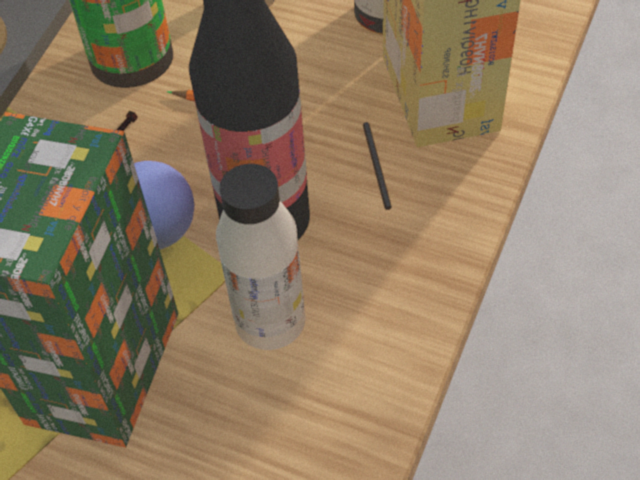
Q1. I'd like the distance from the camera to the surface at <638, 239>.
(A) 1366 millimetres
(B) 685 millimetres
(C) 967 millimetres
A1. A

Q2. Tell me the distance from the viewpoint to the box @ <77, 280>.
(A) 663 millimetres
(B) 452 millimetres
(C) 973 millimetres
A2. B

Q3. Report the depth value at the bottle @ <260, 258>.
(A) 1546 millimetres
(B) 2668 millimetres
(C) 896 millimetres
(D) 519 millimetres
A3. D

Q4. What is the depth value of the surface at <232, 110>?
(A) 530 millimetres
(B) 242 millimetres
A4. A

Q5. How far is the surface at <507, 218> from where the picture was taken?
(A) 371 millimetres
(B) 645 millimetres
A5. B

